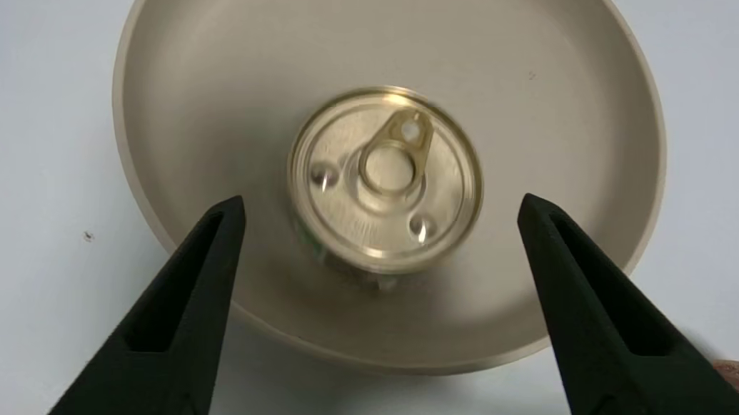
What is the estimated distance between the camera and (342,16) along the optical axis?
231 mm

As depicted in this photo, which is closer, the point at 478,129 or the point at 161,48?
the point at 161,48

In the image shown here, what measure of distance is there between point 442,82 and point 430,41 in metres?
0.024

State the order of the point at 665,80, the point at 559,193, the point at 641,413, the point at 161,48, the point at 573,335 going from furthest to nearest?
the point at 665,80 > the point at 559,193 > the point at 161,48 > the point at 573,335 > the point at 641,413

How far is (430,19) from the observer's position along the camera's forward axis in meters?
0.241

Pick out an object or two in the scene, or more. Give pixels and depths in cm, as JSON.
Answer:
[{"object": "plate", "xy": [200, 55], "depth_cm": 20.1}, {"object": "can", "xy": [386, 177], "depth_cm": 16.6}]

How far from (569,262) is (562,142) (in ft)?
0.450

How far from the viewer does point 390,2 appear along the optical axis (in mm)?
239

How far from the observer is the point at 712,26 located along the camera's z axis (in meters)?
0.293

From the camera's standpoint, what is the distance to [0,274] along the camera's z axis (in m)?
0.161

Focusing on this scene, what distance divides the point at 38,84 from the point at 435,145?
168mm

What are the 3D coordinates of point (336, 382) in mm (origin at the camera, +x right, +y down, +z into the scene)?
(-13, 67, 173)

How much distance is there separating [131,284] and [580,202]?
19.0 centimetres

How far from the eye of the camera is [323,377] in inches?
6.81

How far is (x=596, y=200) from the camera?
208 millimetres

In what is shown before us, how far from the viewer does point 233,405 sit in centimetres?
16.2

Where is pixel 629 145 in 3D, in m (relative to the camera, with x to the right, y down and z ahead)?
(0.111, -0.026, 0.207)

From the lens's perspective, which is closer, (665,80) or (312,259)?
(312,259)
